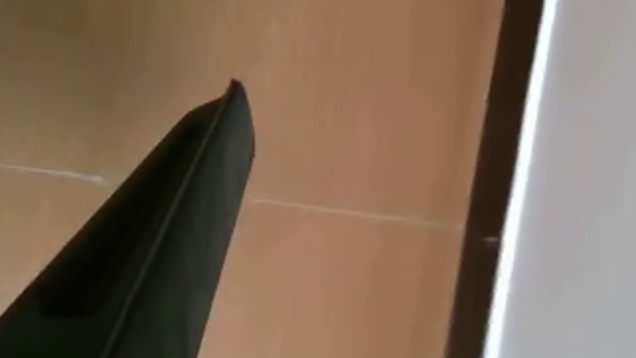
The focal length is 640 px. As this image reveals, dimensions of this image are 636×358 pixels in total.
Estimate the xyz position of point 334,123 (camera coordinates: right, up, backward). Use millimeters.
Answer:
(22, 62, -727)

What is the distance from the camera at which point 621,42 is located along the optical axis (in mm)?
588

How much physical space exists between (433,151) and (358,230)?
130mm

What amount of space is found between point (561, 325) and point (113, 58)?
1.697 ft

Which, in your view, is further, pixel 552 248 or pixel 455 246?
pixel 455 246

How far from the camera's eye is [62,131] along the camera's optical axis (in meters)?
0.662

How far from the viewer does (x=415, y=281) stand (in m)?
0.763

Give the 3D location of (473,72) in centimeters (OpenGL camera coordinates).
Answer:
(19.1, 13.1, -76.7)

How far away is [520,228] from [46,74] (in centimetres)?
50.7

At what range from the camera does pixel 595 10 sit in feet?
2.079

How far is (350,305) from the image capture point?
74.4cm

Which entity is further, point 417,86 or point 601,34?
point 417,86

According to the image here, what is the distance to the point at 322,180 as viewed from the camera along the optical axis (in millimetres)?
728

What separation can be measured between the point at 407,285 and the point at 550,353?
0.186 m

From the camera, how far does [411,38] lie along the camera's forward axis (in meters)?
0.743

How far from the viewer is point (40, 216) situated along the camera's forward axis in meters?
0.661

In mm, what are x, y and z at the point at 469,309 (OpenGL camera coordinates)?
(187, -160, -779)

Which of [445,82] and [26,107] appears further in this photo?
[445,82]

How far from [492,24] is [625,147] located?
0.269 m

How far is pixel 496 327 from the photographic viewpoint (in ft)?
2.350

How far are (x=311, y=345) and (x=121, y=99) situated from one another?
12.81 inches
